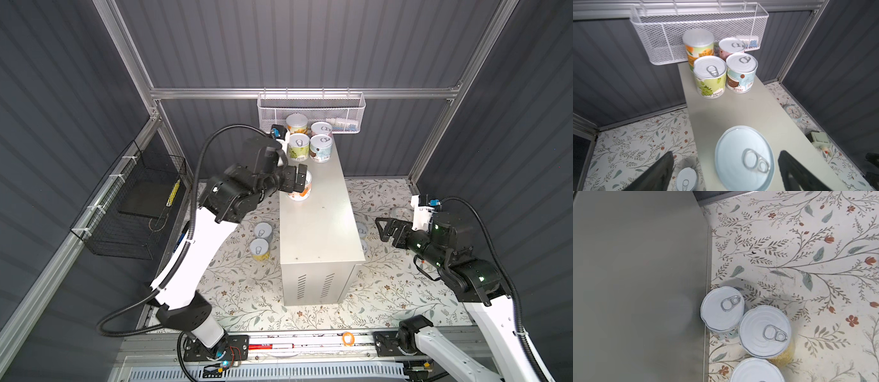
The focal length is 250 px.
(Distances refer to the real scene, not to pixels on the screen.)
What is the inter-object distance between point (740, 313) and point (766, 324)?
44mm

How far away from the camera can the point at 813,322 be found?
428 mm

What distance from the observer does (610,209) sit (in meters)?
0.23

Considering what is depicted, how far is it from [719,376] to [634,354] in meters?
0.21

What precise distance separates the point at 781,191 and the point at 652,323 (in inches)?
17.18

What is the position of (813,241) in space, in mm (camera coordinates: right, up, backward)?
(159, 80, -500)

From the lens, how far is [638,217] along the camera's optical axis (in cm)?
28.2

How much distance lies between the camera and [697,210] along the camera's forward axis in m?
0.51

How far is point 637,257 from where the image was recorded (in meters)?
0.27

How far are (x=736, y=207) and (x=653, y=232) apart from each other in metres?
0.33

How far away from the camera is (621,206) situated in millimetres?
252

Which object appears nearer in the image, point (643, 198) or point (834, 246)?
point (643, 198)

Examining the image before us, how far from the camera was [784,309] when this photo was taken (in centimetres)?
45.1

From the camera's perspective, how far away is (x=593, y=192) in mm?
212

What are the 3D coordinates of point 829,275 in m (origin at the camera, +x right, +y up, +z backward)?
(0.171, 0.017, -0.459)

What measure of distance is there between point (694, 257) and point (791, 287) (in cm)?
18.0

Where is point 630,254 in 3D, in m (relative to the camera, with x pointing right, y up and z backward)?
(-0.104, 0.033, -0.260)

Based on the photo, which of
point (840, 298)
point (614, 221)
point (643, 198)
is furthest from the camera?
point (840, 298)

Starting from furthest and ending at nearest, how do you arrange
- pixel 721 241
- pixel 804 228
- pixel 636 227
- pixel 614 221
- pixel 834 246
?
1. pixel 721 241
2. pixel 804 228
3. pixel 834 246
4. pixel 636 227
5. pixel 614 221

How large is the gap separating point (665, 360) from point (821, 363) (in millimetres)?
231

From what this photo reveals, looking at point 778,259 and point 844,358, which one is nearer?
point 844,358

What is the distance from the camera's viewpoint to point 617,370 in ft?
0.71

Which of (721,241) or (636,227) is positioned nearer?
(636,227)
